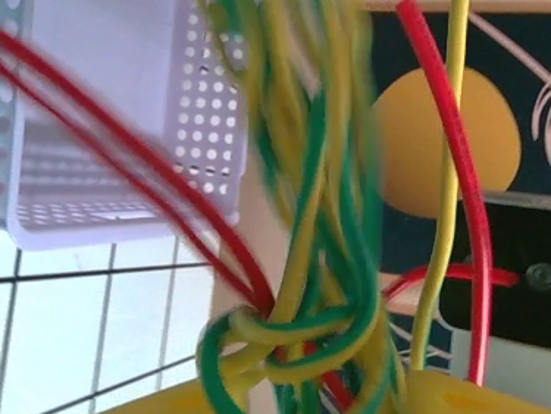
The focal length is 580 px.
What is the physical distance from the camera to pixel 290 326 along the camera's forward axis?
87 mm

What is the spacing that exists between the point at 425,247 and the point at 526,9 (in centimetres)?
28.9

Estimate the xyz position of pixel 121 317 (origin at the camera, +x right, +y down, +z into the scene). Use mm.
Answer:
(-130, 94, 507)

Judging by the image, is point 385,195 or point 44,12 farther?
point 385,195

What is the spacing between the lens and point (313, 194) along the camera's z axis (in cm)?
9.2

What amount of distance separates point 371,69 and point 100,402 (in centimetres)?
45.4

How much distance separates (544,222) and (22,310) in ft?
1.14

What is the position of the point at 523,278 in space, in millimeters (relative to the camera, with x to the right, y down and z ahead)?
(72, 21, 165)

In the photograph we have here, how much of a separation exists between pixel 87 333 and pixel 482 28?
51.5cm

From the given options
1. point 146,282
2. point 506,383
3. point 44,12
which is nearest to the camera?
point 506,383

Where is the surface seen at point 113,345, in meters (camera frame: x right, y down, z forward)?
(-0.134, 0.116, 0.501)

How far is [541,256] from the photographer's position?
16.2cm

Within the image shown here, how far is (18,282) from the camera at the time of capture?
0.40m

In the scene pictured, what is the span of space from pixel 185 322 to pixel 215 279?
2.70 inches

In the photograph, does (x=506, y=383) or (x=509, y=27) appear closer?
(x=506, y=383)

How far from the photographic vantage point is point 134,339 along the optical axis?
530 millimetres

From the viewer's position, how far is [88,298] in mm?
464

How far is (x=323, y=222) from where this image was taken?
93mm

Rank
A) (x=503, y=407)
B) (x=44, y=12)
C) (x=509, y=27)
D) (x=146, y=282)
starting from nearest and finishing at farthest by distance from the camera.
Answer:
1. (x=503, y=407)
2. (x=44, y=12)
3. (x=146, y=282)
4. (x=509, y=27)

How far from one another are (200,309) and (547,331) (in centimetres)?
51.1

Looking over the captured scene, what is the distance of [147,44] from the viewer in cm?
48.7

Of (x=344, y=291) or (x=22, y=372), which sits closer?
(x=344, y=291)

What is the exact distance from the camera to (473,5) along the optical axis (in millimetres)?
642
